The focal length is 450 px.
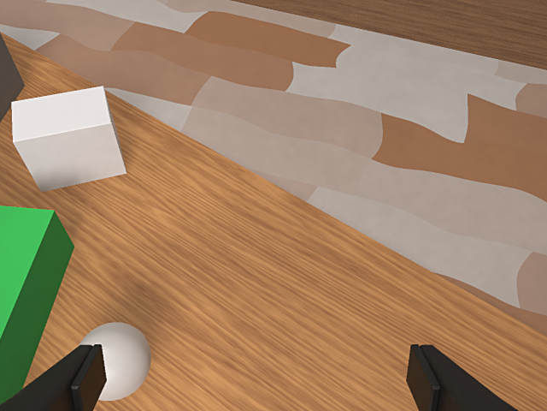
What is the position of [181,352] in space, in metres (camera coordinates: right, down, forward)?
(-0.049, 0.078, 0.237)

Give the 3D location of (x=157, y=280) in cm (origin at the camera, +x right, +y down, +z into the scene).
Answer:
(-6.8, 4.4, 26.0)

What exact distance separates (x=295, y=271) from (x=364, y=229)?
0.187ft

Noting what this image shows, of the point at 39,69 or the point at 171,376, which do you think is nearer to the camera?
the point at 171,376

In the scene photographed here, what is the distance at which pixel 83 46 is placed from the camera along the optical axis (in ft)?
1.272

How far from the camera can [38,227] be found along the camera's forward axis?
232 millimetres

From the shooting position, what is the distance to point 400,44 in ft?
1.375

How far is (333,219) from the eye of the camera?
29.5 cm

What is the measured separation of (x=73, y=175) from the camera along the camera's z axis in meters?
0.290

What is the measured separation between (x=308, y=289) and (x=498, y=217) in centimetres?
14.4

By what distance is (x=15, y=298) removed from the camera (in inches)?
8.20

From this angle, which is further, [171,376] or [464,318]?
[464,318]

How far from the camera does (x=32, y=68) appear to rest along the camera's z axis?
364 millimetres

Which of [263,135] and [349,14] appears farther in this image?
[349,14]

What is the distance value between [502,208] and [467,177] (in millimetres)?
31

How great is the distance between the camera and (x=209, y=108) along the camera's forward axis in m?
0.352

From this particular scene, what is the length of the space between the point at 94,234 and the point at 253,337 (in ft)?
0.389
